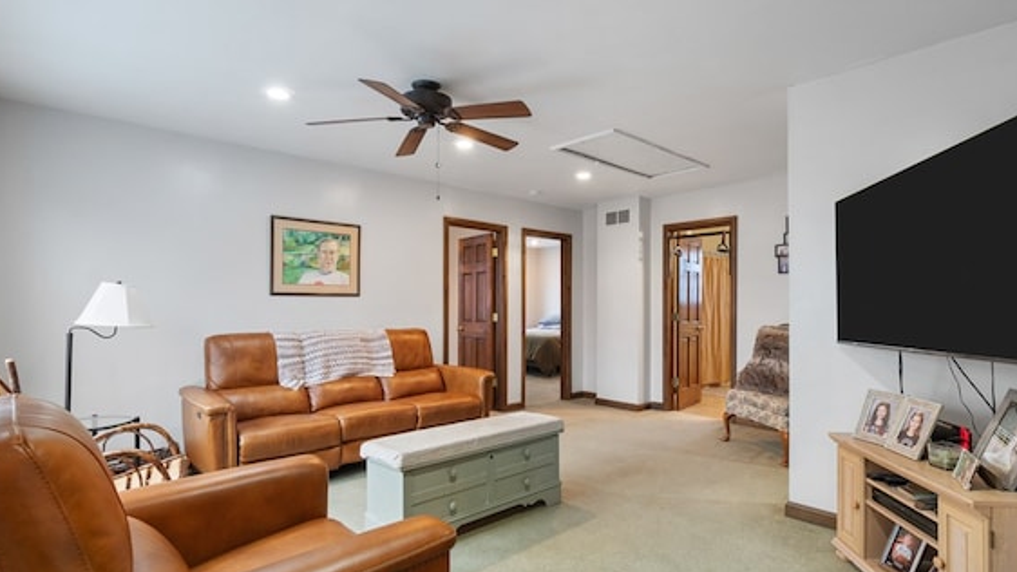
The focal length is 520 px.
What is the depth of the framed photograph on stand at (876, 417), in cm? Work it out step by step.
Edge pixels: (886, 391), (870, 442)
Actual span ~ 23.9 cm
Span in the image = sqrt((886 - 870)**2 + (442 - 391)**2) = 53 px
Distance from the camera = focal length * actual span / span in the image = 520 * 23.9 / 53 = 234.5 cm
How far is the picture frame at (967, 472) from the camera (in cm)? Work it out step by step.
Edge pixels: (972, 453), (961, 486)
Actual span ~ 12.2 cm
Span in the image = sqrt((972 - 961)**2 + (486 - 453)**2) = 35 px
Distance from the camera = focal length * actual span / span in the image = 520 * 12.2 / 35 = 181.3 cm
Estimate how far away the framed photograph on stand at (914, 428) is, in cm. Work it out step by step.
Edge pixels: (924, 399), (903, 456)
Actual span ~ 24.8 cm
Span in the image = sqrt((924 - 903)**2 + (456 - 399)**2) = 61 px
Distance from the camera = focal length * actual span / span in the image = 520 * 24.8 / 61 = 211.4 cm
